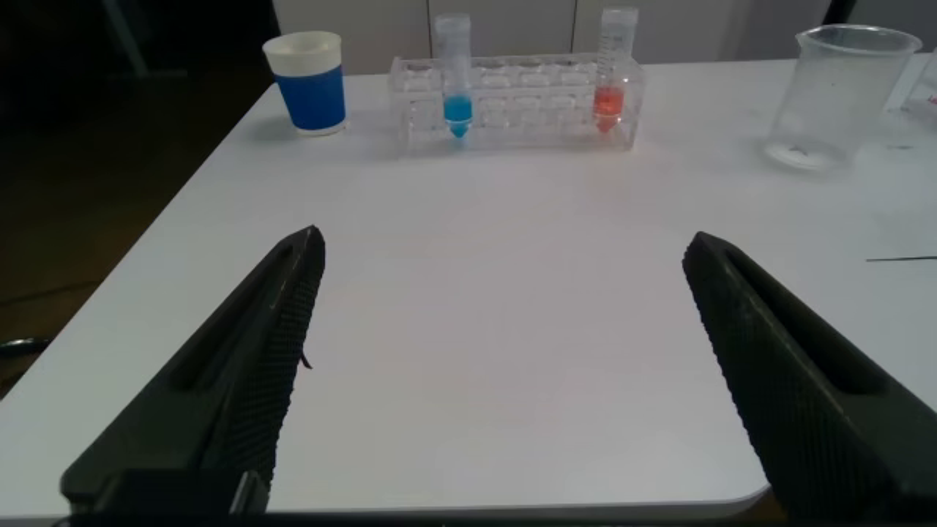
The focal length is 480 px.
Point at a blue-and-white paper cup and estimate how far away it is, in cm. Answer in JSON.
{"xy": [311, 101], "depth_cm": 48.9}
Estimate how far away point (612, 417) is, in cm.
25.0
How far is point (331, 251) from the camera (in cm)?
36.6
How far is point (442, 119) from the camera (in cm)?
45.9
